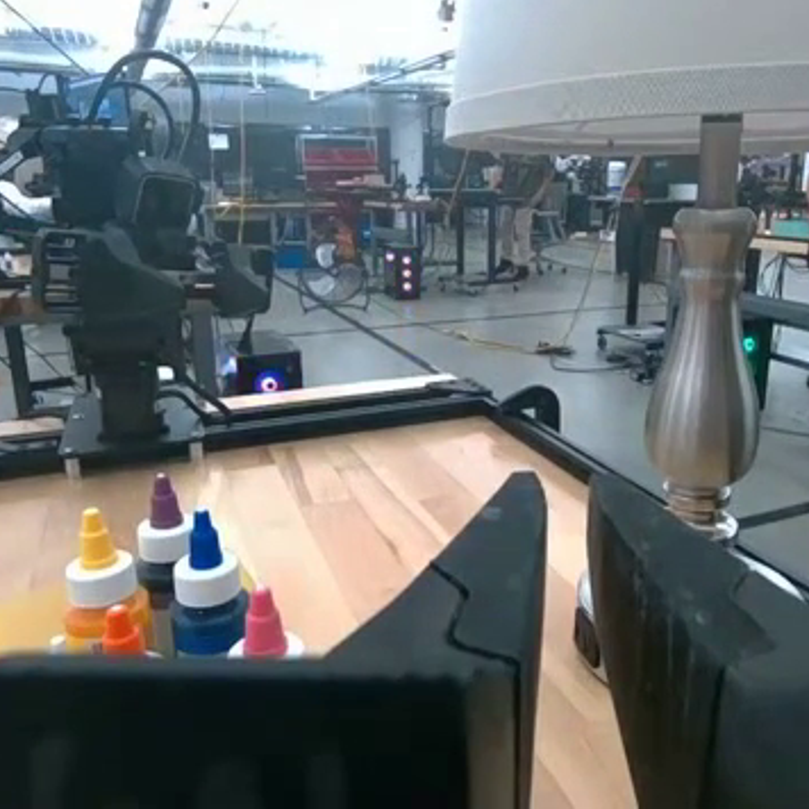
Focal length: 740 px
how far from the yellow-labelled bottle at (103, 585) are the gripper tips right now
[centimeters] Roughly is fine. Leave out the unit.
29
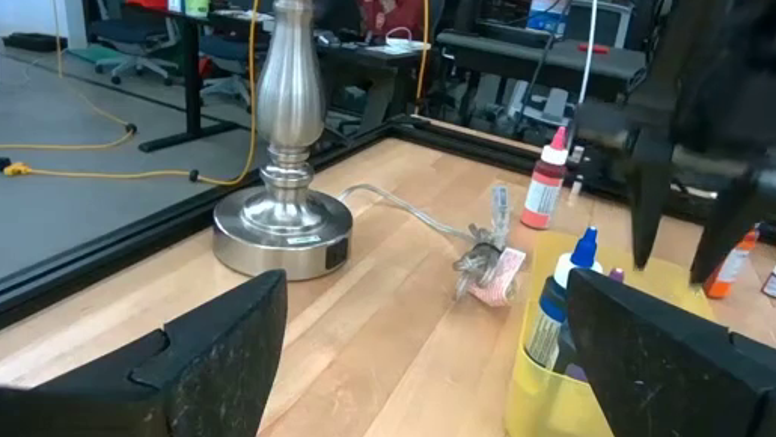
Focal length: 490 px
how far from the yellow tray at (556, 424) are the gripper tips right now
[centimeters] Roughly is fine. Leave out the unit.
22
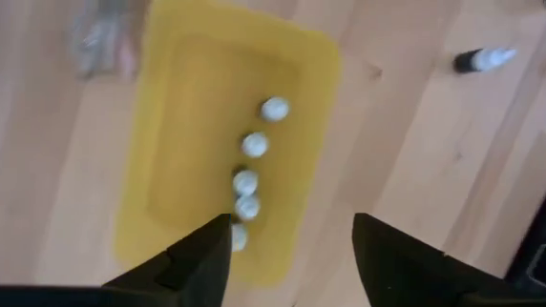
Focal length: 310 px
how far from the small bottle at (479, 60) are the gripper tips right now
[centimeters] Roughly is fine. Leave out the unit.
29
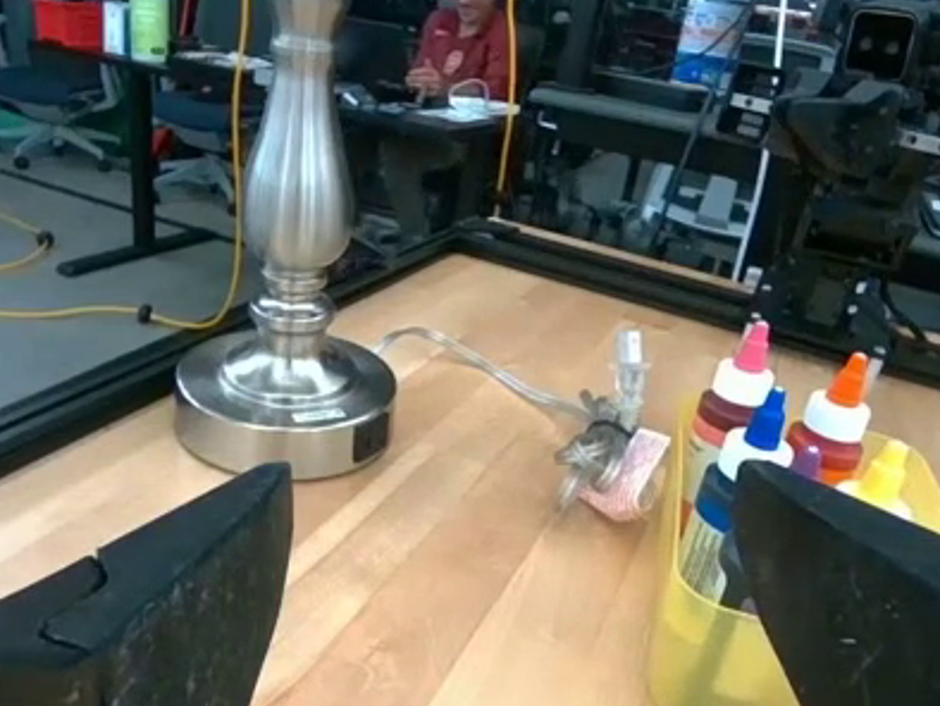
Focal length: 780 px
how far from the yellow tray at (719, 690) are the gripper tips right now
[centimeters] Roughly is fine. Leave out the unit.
21
